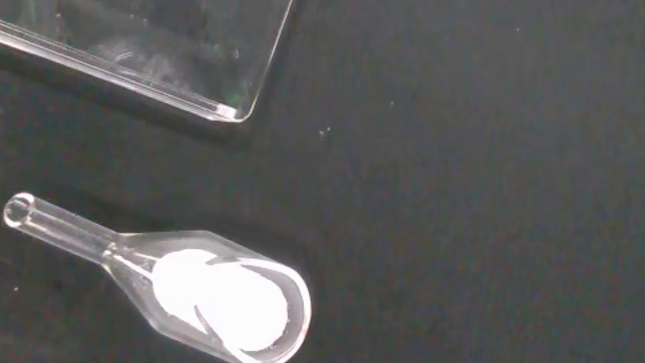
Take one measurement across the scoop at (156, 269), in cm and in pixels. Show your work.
True span ≈ 11.0 cm
Opposite edges: (5, 204), (306, 335)
Span in the image = √((306 - 5)² + (335 - 204)²) = 328 px
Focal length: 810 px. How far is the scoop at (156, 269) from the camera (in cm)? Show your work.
Distance from the camera = focal length × true span / span in the image = 810 × 11.0 / 328 = 27.2 cm
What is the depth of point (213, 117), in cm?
30.6
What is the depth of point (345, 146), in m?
0.322
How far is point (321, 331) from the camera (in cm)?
30.0
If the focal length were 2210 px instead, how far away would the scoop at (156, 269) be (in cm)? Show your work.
Distance from the camera = focal length × true span / span in the image = 2210 × 11.0 / 328 = 74.1 cm
